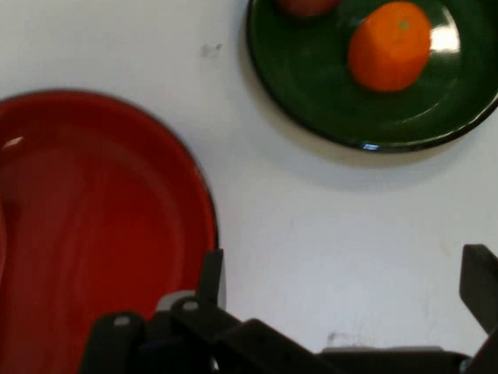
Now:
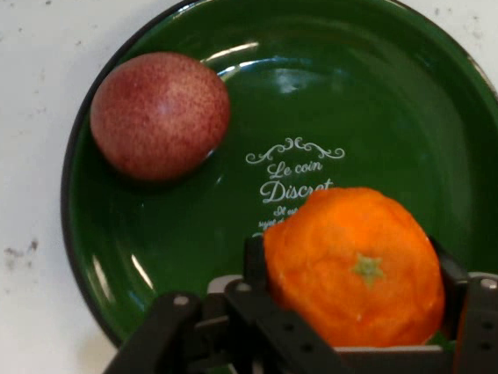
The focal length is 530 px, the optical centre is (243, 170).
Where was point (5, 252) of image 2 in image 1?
[200, 48]
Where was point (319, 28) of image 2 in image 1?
out of view
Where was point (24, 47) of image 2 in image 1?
out of view
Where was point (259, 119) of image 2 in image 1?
[360, 0]
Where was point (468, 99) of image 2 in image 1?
[492, 1]
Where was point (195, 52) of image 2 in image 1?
out of view
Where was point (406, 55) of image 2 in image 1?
out of view
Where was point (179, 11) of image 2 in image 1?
out of view
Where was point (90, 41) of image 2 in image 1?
out of view
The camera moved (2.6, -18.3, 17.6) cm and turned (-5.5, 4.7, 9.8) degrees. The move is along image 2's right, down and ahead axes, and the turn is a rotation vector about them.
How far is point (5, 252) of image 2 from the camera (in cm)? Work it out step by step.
Same point in image 1: (200, 48)
Lens distortion: small
With the camera's turn undone = (200, 48) rotated by (5.5, -4.7, -9.8) degrees = (129, 5)
Shift in y = 5 - 252 = -247 px
Pixels from centre = 5 - 170 = -165 px
Depth = (focal length * move down - pixels from centre * move ahead) / shift = (530 * (-18.3) - (-165) * 17.6) / (-247) = (-9699 - (-2904)) / (-247) = -6795 / (-247) = 27.5 cm
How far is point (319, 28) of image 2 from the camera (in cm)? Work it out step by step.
Same point in image 1: out of view, so can't triangulate
Estimated depth: about 30.1 cm
